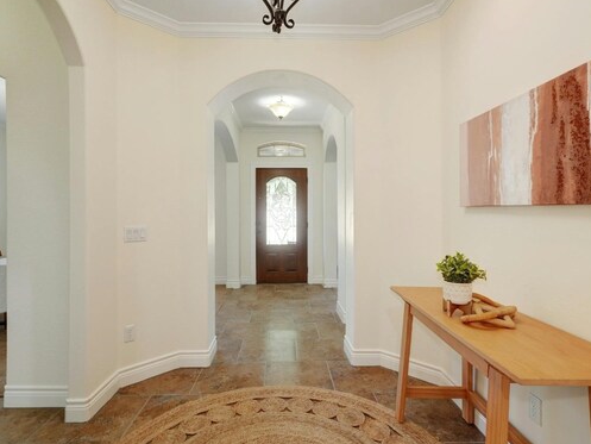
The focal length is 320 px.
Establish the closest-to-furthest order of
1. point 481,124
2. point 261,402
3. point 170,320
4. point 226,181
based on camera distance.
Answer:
1. point 481,124
2. point 261,402
3. point 170,320
4. point 226,181

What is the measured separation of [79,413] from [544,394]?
267 cm

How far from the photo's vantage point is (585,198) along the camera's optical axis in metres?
1.19

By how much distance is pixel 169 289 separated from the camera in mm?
2723

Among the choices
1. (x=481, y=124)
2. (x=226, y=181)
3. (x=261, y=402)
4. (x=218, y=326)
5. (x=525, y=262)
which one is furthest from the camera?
(x=226, y=181)

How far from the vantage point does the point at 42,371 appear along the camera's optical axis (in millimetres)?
2269

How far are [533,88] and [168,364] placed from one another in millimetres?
3120

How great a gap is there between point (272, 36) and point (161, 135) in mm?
1289

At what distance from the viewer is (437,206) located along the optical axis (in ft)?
8.18

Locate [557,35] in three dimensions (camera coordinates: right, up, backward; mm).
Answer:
(1151, 820, -1377)

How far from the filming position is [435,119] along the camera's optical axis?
252 cm

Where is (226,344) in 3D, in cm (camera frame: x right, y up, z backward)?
(-71, -127, -332)

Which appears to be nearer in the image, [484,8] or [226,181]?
[484,8]

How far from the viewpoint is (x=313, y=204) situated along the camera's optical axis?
630 cm

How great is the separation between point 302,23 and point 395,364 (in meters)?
3.01

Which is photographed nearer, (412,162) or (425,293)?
(425,293)

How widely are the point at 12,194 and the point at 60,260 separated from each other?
550 mm

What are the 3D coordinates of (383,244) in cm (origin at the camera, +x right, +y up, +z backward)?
(78, -20, -279)

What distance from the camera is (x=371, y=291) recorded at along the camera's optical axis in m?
2.82

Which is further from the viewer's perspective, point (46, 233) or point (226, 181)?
point (226, 181)

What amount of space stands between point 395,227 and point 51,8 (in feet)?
9.01

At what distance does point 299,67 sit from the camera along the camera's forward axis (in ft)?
9.22

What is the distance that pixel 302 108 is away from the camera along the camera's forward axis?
5.11 meters
